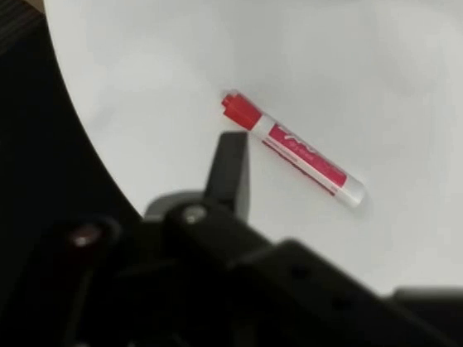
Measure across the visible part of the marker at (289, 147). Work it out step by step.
True size ≈ 12.2 cm
Edge pixels: (223, 98), (361, 200)
Apparent size = sqrt((361 - 223)^2 + (200 - 98)^2) = 172 px
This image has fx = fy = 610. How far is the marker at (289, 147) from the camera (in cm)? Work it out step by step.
Depth = focal length * true size / apparent size = 610 * 12.2 / 172 = 43.3 cm
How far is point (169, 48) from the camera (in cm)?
43.4
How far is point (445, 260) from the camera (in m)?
0.45
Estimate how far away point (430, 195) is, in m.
0.44
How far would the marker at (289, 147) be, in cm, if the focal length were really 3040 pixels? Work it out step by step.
Depth = focal length * true size / apparent size = 3040 * 12.2 / 172 = 215.6 cm
